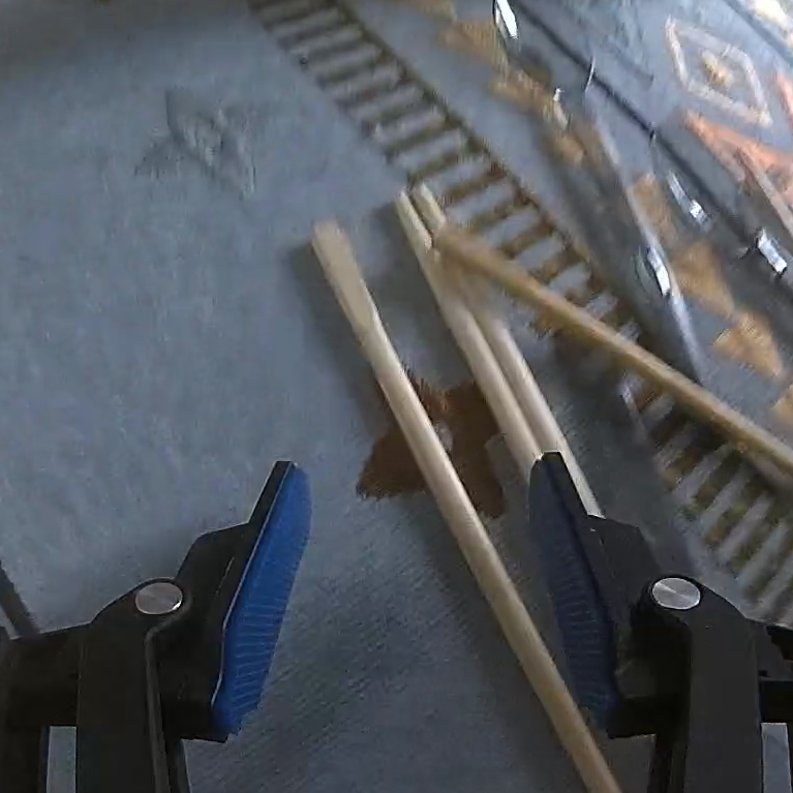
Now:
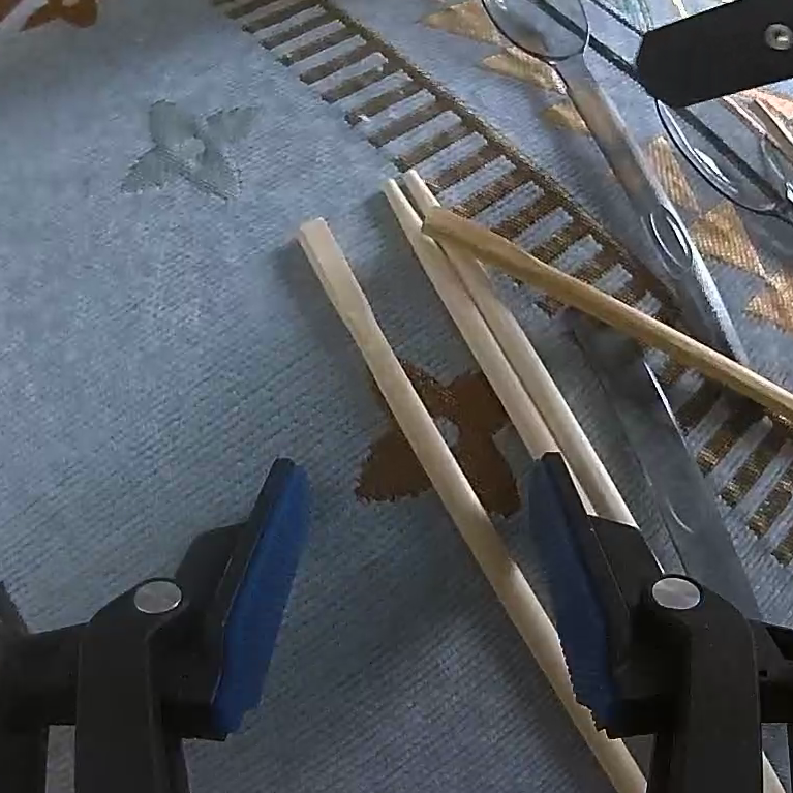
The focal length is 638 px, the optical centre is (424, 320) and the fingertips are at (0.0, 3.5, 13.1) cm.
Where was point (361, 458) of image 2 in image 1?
[361, 458]
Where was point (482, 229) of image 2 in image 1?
[483, 247]
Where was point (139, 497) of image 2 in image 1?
[146, 486]
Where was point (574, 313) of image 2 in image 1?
[562, 335]
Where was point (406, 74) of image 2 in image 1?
[418, 89]
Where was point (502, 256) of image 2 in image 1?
[501, 275]
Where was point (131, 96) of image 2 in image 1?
[149, 79]
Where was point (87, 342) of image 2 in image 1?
[97, 326]
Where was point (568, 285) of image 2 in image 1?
[559, 308]
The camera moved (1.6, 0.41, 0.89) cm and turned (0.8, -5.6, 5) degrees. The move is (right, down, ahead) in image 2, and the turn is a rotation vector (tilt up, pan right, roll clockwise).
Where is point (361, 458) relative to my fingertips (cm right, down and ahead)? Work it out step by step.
In image 1: (361, 458)
Lens distortion: small
Without the rotation = (361, 458) rotated by (-0.8, 5.6, -5) degrees = (436, 469)
Disparity in x = 436 - 361 = 75 px
Pixels from centre = 436 - 424 = 12 px
Depth = (focal length · move right - pixels from centre · move ahead) / disparity = (638 · 1.6 - 12 · 0.89) / 75 = (1020.8 - 10.68) / 75 = 1010.12 / 75 = 13.5 cm
Right of the camera = (x - centre x) · depth / focal length = (361 - 424) · 13.5 / 638 = -1.3 cm
Down from the camera = (y - centre y) · depth / focal length = (458 - 320) · 13.5 / 638 = 2.9 cm
Offset = (right, down, depth) - fingertips = (-1.3, 2.9, 13.5) - (0.0, 3.5, 13.1) = (-1.3, -0.6, 0.4) cm
Would closing now pinch that exact spot? maybe
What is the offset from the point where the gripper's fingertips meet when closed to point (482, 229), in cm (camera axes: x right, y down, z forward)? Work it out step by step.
In image 1: (483, 247)
Lens distortion: small
Without the rotation = (483, 247) rotated by (-0.8, 5.6, -5) degrees = (540, 247)
Disparity in x = 540 - 482 = 58 px
Pixels from centre = 540 - 424 = 116 px
Depth = (focal length · move right - pixels from centre · move ahead) / disparity = (638 · 1.6 - 116 · 0.89) / 58 = (1020.8 - 103.24) / 58 = 917.56 / 58 = 15.8 cm
Right of the camera = (x - centre x) · depth / focal length = (482 - 424) · 15.8 / 638 = 1.4 cm
Down from the camera = (y - centre y) · depth / focal length = (229 - 320) · 15.8 / 638 = -2.3 cm
Offset = (right, down, depth) - fingertips = (1.4, -2.3, 15.8) - (0.0, 3.5, 13.1) = (1.4, -5.8, 2.7) cm
Would closing now pinch that exact spot? no
